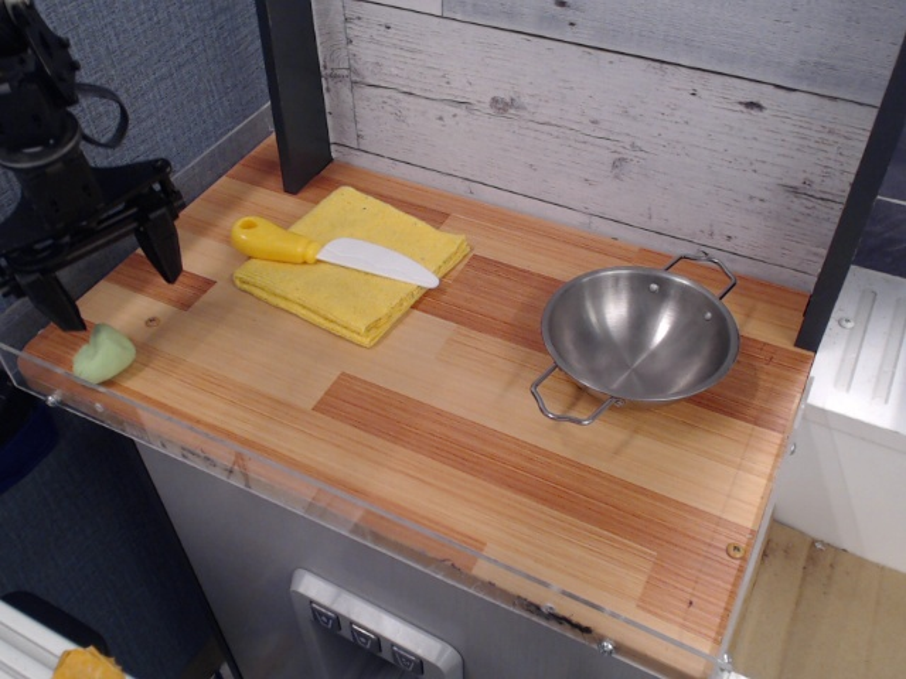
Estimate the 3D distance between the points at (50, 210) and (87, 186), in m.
0.020
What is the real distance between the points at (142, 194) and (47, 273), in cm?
6.1
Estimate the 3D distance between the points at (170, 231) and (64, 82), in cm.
9.8
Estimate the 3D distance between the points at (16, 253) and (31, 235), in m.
0.016
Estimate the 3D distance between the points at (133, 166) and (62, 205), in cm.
4.7
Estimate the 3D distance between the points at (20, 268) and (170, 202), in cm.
7.9
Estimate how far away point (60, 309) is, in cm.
43.5
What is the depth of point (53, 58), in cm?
35.9
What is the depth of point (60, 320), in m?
0.440
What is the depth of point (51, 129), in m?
0.371
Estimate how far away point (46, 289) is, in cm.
42.2
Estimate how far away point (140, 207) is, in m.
0.442
